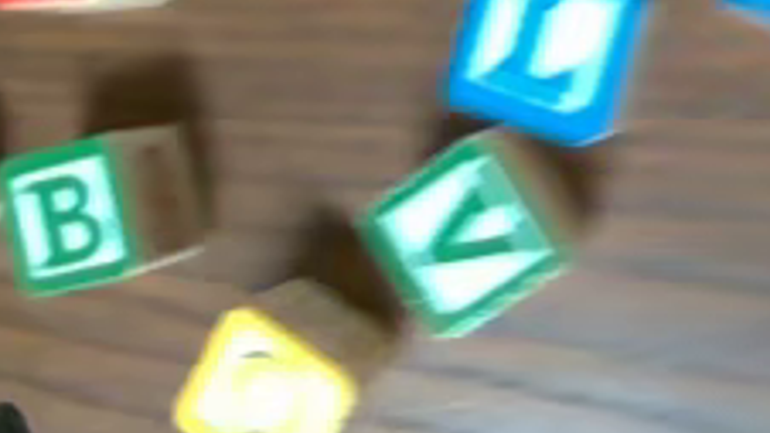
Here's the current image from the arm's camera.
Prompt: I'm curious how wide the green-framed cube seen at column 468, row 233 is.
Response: ~3.7 cm

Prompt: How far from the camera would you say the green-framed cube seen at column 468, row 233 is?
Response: ~20.9 cm

